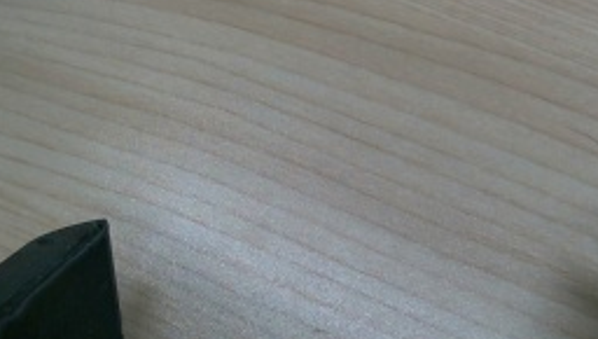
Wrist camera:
Looking at this photo, is the surface at (x=321, y=57) or the surface at (x=407, y=295) farther from where the picture was taken?

surface at (x=321, y=57)

What distance is the surface at (x=304, y=134) from the camera at? Report lengths in centimeters. Roughly is fine.

12

Estimate how far from the lens the surface at (x=281, y=66) is. Report lengths in centimeters. Roughly is fine.

12

